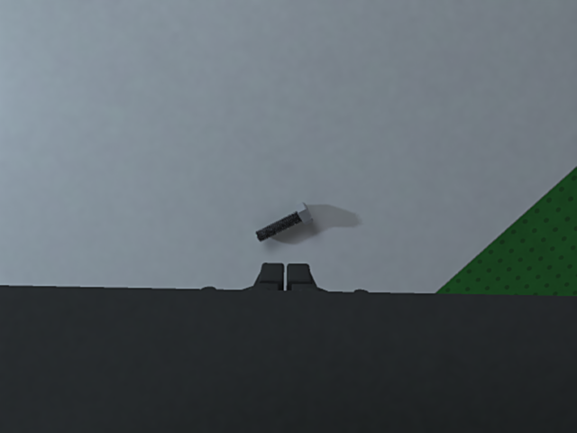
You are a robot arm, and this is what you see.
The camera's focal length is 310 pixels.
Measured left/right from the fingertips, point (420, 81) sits 0.079 m to the right.
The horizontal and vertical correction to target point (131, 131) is 0.096 m to the left and 0.059 m up.
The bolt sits 0.080 m from the gripper's fingertips.
